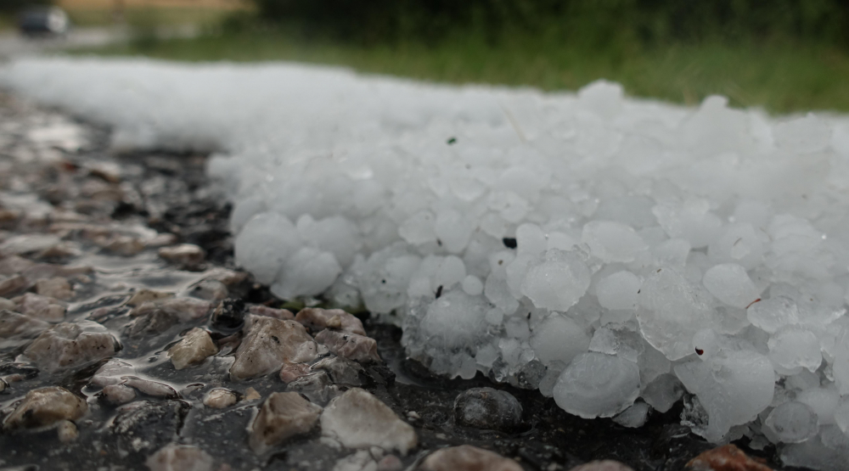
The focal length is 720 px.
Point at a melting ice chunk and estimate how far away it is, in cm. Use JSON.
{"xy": [729, 389], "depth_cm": 9.8}
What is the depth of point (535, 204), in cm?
13.4
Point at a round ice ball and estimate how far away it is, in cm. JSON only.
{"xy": [597, 385], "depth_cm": 10.2}
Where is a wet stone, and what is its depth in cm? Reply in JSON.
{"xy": [366, 423], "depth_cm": 9.6}
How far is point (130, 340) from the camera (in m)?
0.116
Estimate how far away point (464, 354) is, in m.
0.115
